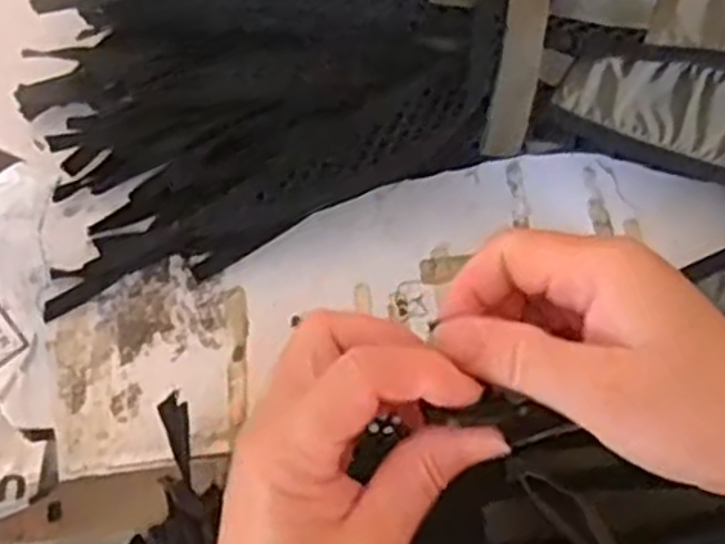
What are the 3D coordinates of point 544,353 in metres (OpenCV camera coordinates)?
(0.061, 0.026, 0.300)

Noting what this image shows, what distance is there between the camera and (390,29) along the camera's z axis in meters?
0.472

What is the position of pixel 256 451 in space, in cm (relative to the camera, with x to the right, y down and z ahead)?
(-3.3, 5.5, 29.3)

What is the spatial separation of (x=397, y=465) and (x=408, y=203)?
9.47 inches

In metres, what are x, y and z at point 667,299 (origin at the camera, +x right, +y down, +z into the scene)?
(0.099, 0.008, 0.288)

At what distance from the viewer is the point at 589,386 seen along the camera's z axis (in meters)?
0.288

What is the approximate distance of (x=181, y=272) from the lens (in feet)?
1.667

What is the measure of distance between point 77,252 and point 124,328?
5.2 centimetres

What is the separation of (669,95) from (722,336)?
0.741 ft

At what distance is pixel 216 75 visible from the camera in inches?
19.57

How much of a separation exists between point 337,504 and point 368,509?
10 mm

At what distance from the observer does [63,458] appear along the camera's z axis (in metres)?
0.478

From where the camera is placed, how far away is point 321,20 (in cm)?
48.5

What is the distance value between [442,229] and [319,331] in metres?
0.211

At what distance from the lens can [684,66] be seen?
46.8cm

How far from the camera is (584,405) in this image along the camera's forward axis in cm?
29.0

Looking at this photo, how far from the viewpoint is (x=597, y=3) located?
18.37 inches

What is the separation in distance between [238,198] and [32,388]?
0.475 ft
